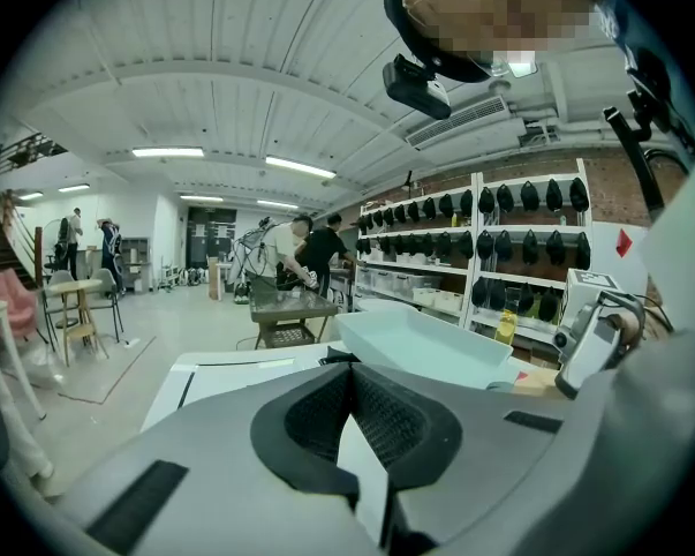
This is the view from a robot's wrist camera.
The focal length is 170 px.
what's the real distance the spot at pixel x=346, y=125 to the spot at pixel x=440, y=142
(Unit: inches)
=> 53.2 inches
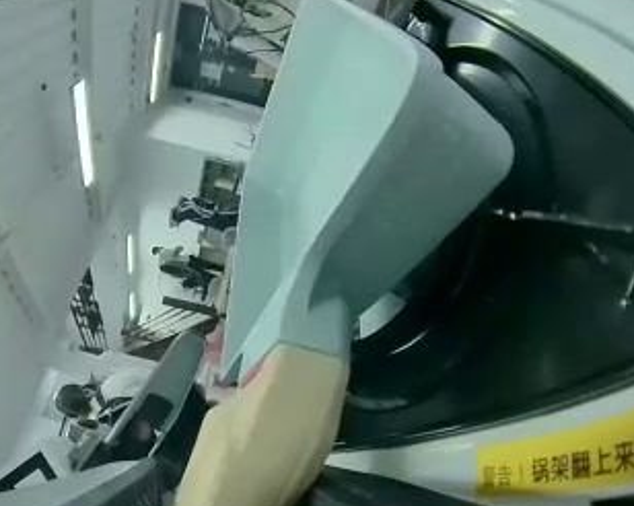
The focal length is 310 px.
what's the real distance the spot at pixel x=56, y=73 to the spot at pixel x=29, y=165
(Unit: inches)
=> 43.1 inches
